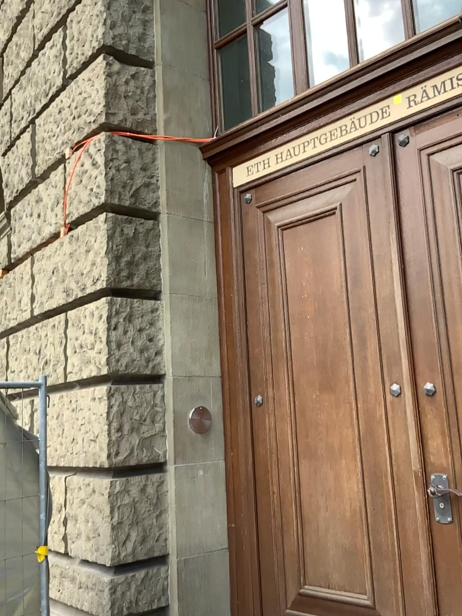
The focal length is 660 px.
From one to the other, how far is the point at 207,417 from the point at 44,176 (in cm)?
211

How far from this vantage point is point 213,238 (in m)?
4.29

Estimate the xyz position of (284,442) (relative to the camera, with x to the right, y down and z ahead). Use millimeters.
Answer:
(305, 764, 3759)

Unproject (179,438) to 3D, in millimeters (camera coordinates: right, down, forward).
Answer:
(-304, 775, 3922)

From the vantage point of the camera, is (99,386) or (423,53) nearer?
(423,53)

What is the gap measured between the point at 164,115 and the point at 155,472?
221 centimetres

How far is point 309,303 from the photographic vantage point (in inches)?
146

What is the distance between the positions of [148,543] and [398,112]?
8.89 feet

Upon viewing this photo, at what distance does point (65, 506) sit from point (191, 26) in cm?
323

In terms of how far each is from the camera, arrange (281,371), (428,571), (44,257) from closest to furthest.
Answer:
(428,571), (281,371), (44,257)

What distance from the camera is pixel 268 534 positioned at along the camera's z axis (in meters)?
3.78

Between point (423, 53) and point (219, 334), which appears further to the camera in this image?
point (219, 334)

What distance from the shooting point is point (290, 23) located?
4024mm

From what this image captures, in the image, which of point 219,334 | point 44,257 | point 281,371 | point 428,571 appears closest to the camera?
point 428,571

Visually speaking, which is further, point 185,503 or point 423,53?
point 185,503

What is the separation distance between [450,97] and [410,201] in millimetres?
529

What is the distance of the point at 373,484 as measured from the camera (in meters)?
3.31

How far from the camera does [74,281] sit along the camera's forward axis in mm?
4174

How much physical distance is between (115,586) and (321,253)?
212cm

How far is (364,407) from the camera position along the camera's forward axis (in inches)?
133

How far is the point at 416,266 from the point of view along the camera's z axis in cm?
323

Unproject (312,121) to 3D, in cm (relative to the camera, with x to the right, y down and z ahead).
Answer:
(46, -107, 375)

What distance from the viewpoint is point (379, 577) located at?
3.24m
